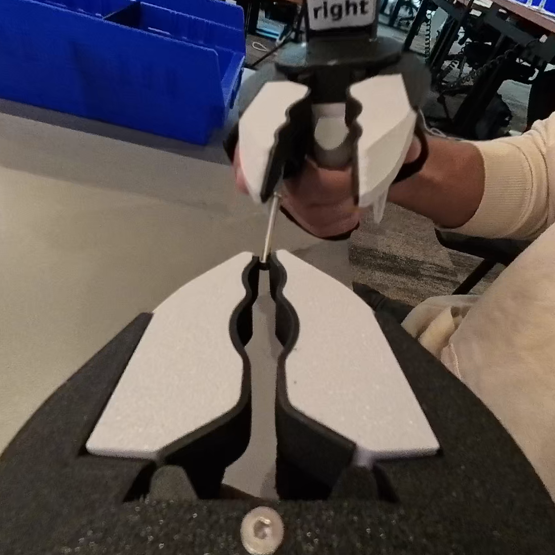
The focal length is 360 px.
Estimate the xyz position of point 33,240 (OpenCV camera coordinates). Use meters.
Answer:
(-0.184, -0.027, 0.263)

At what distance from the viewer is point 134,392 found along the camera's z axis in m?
0.072

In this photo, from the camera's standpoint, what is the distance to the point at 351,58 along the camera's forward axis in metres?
0.198

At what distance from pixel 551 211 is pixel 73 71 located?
1.663 ft

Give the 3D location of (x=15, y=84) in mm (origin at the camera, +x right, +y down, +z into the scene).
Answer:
(-276, -202, 372)

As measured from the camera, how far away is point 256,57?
2.910m

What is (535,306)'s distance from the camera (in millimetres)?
305

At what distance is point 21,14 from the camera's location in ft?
1.052

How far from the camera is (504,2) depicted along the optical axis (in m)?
2.035

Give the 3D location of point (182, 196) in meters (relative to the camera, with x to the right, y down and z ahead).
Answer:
(-0.093, -0.077, 0.342)

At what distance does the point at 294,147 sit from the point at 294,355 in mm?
149

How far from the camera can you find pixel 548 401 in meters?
0.273

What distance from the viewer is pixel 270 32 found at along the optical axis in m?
3.453

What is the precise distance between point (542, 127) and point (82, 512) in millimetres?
486

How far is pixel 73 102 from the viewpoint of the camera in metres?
0.384
